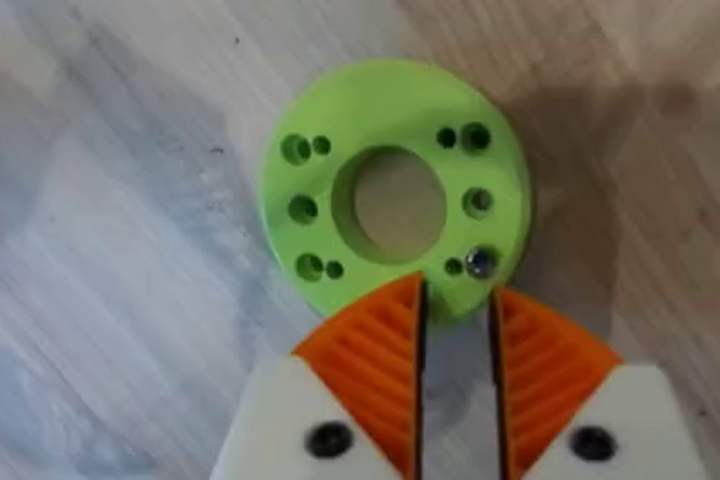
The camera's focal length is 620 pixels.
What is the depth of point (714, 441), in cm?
21.5
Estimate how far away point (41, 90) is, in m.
0.227
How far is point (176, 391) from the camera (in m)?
0.251
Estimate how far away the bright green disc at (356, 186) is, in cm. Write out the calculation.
Real size ≈ 8.3 cm
Edges: (262, 179), (530, 199)
Size in pixels = √((530 − 262)² + (199 − 179)²) = 269 px
Depth = focal length × real size / size in pixels = 620 × 8.3 / 269 = 19.1 cm
